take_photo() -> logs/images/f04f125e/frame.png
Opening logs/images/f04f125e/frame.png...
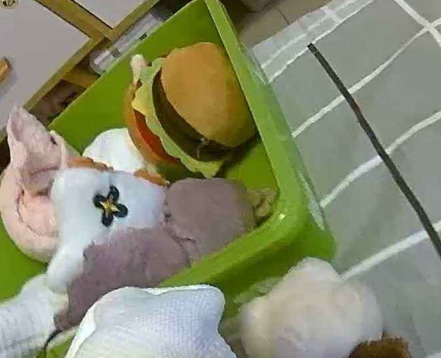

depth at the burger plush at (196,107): 0.289 meters
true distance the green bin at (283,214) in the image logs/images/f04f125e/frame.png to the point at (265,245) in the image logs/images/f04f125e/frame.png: 0.016 meters
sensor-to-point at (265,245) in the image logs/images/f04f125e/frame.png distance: 0.216 meters
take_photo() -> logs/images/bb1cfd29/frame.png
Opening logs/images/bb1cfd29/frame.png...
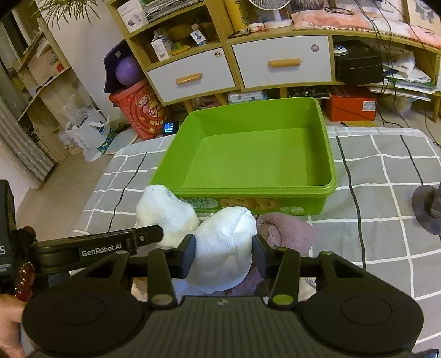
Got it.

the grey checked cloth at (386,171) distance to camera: 0.249 meters
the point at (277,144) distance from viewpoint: 0.360 meters
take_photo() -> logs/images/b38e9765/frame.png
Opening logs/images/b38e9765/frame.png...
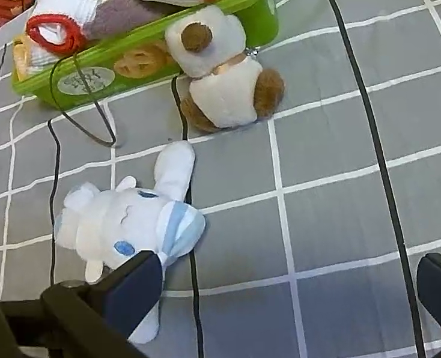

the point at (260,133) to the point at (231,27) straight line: 0.079 meters
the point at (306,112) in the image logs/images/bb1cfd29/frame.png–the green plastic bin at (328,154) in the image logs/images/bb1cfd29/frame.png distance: 0.154 meters
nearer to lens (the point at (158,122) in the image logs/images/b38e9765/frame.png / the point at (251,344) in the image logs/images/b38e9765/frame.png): the point at (251,344) in the image logs/images/b38e9765/frame.png
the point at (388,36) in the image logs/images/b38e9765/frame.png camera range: 0.300 meters
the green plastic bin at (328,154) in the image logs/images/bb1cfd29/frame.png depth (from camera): 0.223 meters
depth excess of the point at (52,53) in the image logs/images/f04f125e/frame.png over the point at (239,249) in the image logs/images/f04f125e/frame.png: 0.625 meters
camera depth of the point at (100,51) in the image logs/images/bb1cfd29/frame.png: 0.936 meters
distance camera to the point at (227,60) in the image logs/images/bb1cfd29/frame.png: 0.692 meters
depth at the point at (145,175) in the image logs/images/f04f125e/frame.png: 0.294 meters
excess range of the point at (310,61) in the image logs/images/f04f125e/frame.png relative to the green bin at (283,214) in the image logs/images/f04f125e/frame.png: 0.127 meters
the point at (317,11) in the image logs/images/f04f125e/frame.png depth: 0.363 meters
